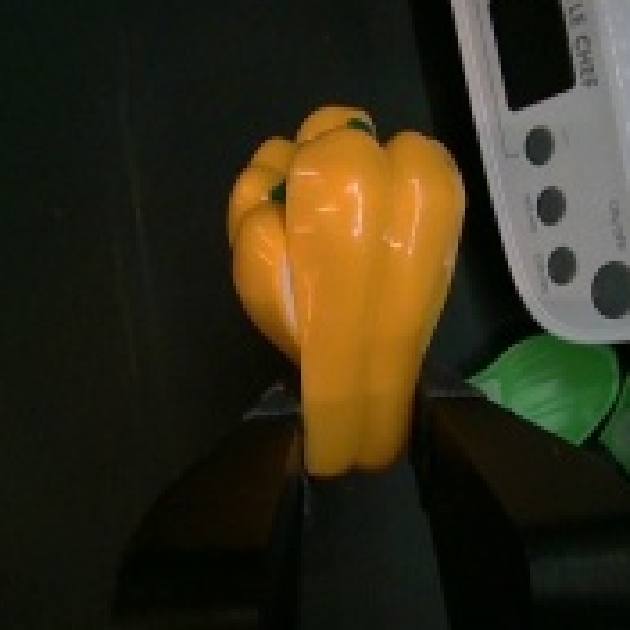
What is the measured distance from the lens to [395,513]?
0.198m

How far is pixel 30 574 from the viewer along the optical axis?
0.196 metres

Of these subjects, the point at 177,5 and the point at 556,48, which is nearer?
the point at 556,48

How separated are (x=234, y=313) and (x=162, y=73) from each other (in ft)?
0.229

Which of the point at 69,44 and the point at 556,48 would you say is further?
the point at 69,44

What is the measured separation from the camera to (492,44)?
171 millimetres

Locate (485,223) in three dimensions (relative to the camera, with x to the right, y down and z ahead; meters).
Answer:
(0.061, -0.025, 0.200)

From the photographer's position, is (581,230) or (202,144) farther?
(202,144)

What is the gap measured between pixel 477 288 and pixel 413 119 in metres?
0.051

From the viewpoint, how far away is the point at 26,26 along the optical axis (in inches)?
8.02

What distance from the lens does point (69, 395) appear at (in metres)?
0.199

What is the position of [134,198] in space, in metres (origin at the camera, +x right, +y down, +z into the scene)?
(-0.064, -0.031, 0.202)

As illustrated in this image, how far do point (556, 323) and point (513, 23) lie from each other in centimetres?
7.0

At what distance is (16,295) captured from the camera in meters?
0.200

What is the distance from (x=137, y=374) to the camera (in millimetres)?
199

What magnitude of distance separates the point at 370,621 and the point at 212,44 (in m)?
0.164

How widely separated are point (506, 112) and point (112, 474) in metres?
0.159

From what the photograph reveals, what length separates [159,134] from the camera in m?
0.202

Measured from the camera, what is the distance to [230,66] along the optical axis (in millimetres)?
203

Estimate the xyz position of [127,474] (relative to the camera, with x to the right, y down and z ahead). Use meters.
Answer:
(-0.065, 0.042, 0.198)
